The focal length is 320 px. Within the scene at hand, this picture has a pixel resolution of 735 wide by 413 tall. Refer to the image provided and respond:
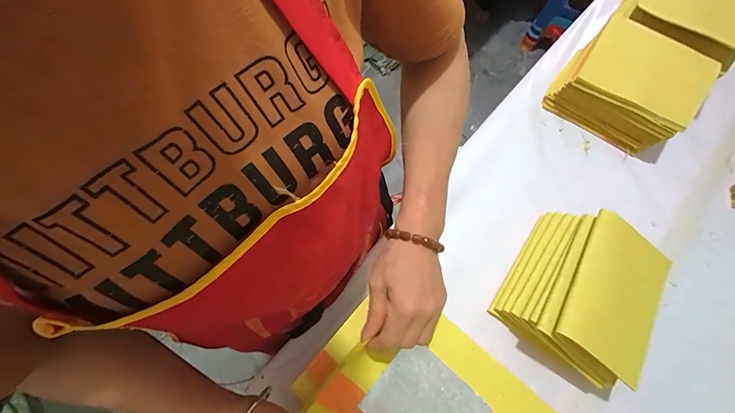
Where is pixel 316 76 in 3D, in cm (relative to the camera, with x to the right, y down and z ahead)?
(-2.8, -7.0, 17.5)

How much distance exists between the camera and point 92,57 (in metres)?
0.11

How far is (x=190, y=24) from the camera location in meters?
0.13

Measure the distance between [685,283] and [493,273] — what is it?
27.6 centimetres

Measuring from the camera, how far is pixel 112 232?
13.9cm

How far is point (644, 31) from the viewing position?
474mm

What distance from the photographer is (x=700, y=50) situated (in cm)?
45.7

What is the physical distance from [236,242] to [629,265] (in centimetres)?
42.3

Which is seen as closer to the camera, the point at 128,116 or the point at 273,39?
the point at 128,116

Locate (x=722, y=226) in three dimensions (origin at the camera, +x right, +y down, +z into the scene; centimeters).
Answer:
(53.6, 3.0, 48.7)

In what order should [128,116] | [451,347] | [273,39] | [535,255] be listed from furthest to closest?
[535,255], [451,347], [273,39], [128,116]

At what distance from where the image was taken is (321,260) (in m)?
0.25

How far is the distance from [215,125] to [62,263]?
8.7 cm

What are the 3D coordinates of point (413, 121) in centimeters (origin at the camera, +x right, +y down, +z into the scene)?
(4.6, -8.5, 31.9)

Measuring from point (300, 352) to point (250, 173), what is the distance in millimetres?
319

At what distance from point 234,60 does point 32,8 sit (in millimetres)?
64

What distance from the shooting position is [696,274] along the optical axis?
490 mm

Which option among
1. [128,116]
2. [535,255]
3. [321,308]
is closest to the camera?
[128,116]

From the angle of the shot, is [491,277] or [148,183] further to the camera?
[491,277]

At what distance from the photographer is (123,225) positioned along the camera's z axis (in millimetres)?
141

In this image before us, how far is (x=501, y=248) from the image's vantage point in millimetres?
550

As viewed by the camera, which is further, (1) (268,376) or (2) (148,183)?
(1) (268,376)

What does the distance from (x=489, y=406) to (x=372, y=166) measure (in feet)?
0.88
